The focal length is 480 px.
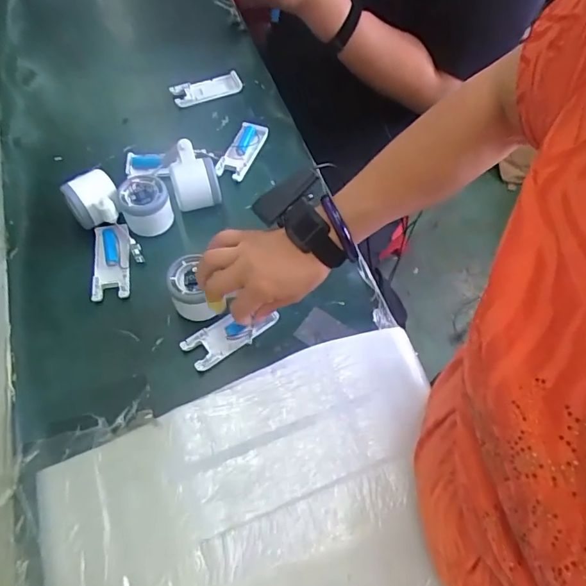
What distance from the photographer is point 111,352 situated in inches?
20.29

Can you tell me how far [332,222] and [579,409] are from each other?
280 millimetres

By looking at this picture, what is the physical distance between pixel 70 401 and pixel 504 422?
1.388ft

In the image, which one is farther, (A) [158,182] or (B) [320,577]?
(A) [158,182]

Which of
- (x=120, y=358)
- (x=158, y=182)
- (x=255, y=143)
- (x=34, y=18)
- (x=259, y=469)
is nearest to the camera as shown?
(x=259, y=469)

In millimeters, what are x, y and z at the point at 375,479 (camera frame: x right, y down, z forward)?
(75, 171, 435)

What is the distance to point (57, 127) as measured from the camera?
0.67m

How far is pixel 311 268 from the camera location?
0.45 meters

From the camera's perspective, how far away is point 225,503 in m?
0.42

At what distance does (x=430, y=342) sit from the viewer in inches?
52.22

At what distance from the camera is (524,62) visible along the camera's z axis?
31.4 cm

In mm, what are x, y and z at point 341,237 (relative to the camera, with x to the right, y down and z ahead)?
(45, -51, 441)

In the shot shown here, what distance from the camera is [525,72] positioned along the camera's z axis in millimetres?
309

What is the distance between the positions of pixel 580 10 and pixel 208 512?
17.59 inches

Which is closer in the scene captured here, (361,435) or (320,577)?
(320,577)

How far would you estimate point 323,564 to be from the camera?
0.40 m

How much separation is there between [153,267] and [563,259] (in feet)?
1.52

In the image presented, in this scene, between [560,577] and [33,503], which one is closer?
[560,577]

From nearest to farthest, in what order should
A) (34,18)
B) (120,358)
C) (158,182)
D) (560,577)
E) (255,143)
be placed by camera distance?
(560,577) → (120,358) → (158,182) → (255,143) → (34,18)

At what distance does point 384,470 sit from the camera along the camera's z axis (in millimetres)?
440

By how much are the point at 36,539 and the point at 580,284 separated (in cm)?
46.0

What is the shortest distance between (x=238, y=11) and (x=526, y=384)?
794 millimetres

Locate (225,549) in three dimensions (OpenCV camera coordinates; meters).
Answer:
(-0.058, 0.220, 0.407)
